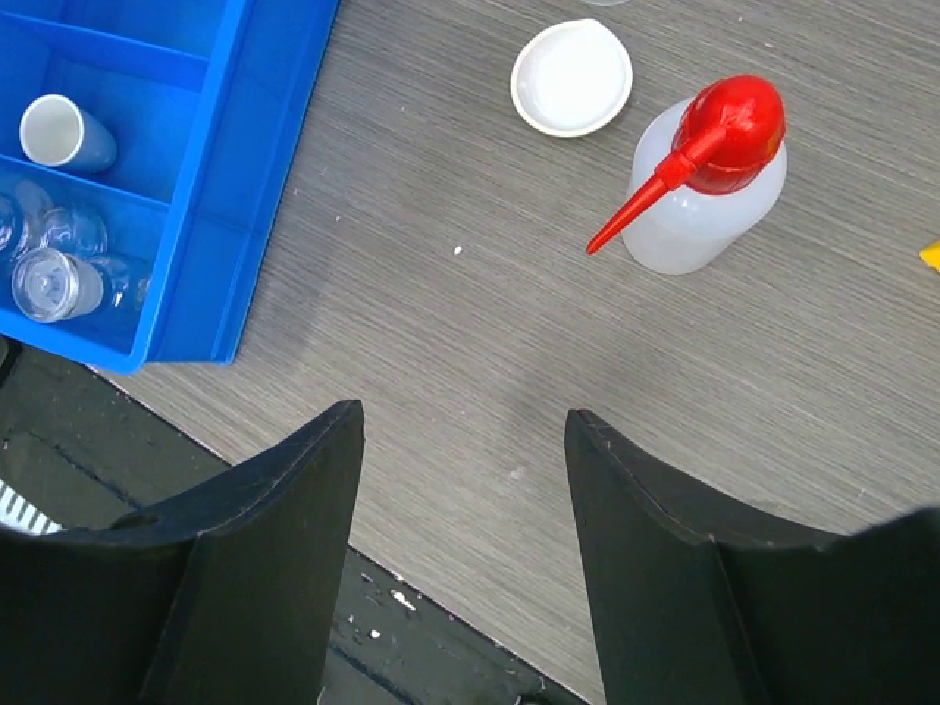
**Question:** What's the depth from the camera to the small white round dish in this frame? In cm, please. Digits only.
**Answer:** 32.1

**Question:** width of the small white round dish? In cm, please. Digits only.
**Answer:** 6.5

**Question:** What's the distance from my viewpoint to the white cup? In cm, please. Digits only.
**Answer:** 35.5

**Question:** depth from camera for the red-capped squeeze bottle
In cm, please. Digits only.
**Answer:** 19.0

